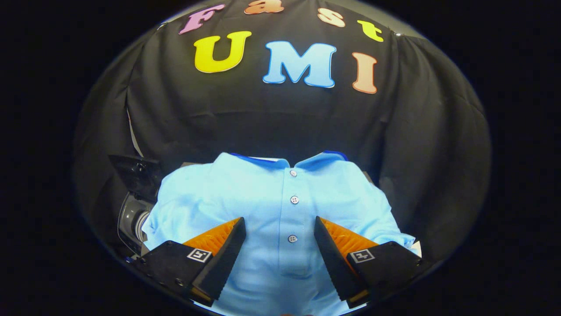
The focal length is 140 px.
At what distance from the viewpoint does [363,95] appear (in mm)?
600

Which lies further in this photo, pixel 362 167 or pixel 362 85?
pixel 362 167

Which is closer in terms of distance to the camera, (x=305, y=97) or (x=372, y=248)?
(x=372, y=248)

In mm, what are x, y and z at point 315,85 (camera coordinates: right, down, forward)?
(154, -442, 601)

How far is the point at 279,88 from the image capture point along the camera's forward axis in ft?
2.05

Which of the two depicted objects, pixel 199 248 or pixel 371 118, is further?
pixel 371 118

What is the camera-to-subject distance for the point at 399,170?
23.45 inches

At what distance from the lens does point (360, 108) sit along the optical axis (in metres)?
0.65

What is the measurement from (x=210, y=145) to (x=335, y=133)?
74.7 cm

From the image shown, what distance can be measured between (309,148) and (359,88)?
49.1 cm

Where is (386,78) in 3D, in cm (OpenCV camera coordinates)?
(57.1, -55.0, 50.2)

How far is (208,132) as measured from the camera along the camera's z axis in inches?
29.08

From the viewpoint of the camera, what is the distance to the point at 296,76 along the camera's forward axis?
57.8cm

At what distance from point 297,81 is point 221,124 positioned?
48.8cm

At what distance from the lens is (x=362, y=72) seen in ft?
1.68

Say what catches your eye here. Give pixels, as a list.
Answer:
- grey washing machine (133, 219)
- light blue polo shirt (280, 193)
- dark raised lid (136, 173)

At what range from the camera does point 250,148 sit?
32.82 inches

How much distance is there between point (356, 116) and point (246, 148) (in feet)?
2.19
